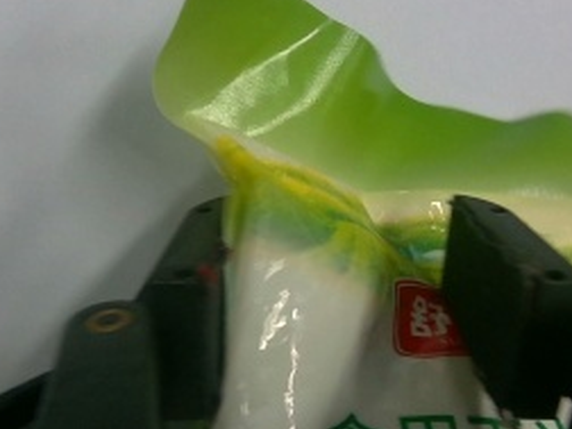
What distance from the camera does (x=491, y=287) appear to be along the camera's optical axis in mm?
76

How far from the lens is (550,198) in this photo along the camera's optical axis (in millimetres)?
103

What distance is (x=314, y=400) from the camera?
2.67 inches

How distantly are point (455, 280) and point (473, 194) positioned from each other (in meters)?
0.029

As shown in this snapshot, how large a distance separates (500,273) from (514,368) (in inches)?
0.55

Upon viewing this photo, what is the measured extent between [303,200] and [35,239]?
60 millimetres

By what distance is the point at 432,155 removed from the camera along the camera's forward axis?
11.2cm

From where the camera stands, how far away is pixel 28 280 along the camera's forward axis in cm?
10.2

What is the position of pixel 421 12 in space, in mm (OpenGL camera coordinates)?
(40, 60, -146)

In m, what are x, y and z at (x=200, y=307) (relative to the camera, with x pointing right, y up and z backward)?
(-0.012, -0.013, -0.068)

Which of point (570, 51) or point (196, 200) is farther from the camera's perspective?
point (570, 51)

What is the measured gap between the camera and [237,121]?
103 millimetres

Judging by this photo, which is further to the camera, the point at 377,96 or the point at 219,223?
the point at 377,96

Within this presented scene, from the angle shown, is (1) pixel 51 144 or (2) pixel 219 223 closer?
(2) pixel 219 223

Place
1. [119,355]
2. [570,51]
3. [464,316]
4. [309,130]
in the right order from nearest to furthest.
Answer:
1. [119,355]
2. [464,316]
3. [309,130]
4. [570,51]

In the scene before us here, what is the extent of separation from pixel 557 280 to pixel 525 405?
1.9 cm

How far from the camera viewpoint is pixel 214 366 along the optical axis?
0.229ft

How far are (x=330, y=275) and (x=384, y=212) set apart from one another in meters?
0.029

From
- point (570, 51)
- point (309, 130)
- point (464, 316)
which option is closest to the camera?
point (464, 316)

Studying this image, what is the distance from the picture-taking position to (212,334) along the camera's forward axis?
7.0 cm

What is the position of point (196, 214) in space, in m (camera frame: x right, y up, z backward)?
(-0.017, 0.000, -0.092)

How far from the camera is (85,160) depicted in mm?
112
